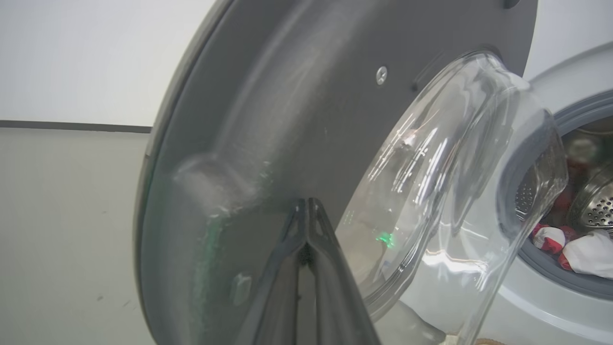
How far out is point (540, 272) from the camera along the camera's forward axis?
0.384 meters

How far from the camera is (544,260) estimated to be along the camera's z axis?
15.51 inches

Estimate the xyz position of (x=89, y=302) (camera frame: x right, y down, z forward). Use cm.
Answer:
(-47.7, 29.8, 48.2)

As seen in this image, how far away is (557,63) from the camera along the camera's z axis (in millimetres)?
284

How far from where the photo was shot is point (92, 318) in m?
0.473

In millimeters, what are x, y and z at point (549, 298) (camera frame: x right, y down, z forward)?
(426, 230, 380)

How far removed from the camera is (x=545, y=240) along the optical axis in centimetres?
40.7

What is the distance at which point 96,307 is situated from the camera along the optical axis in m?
0.483

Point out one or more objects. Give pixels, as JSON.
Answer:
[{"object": "door", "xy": [287, 96]}]

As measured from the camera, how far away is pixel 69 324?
1.517ft

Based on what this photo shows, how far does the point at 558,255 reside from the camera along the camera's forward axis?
39.0cm
